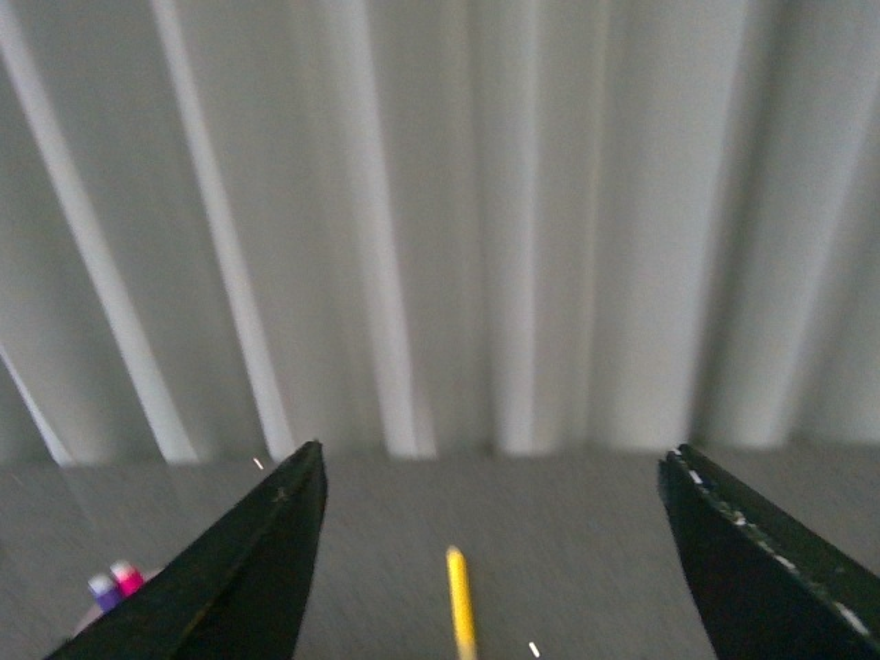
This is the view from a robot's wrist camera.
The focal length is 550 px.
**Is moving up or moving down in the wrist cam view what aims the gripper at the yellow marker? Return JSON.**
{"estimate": "down"}

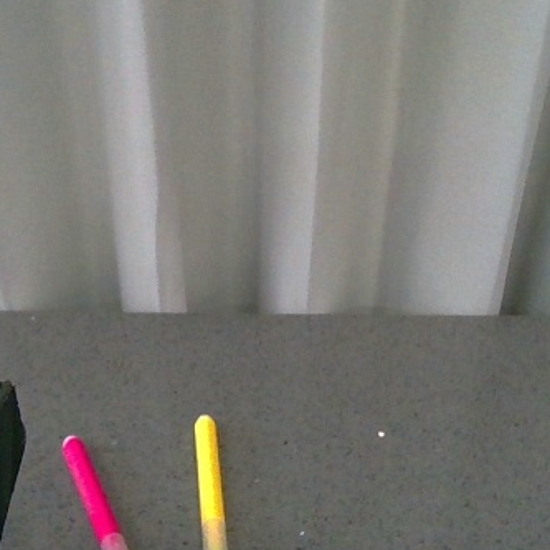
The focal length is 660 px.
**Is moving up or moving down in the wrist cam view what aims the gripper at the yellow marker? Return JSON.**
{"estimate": "down"}

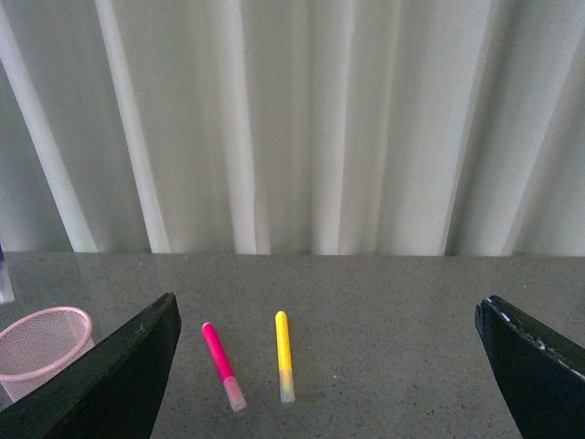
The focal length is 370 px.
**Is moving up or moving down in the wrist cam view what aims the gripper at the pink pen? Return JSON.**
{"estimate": "down"}

